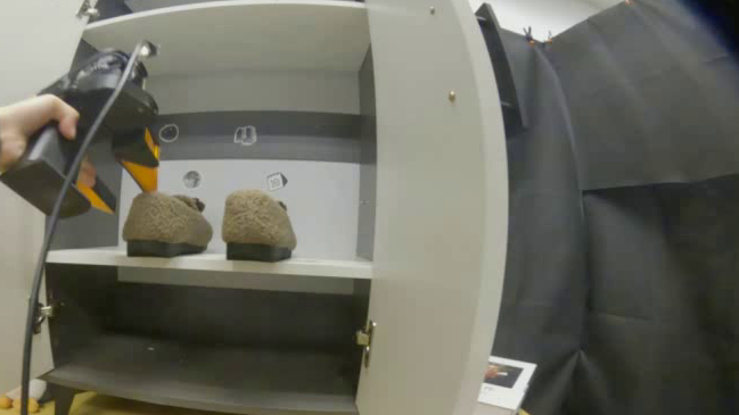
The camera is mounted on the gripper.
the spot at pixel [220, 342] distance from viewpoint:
22.8 in.
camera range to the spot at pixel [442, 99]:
10.0 in.
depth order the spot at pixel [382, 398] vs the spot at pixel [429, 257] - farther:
The spot at pixel [382, 398].
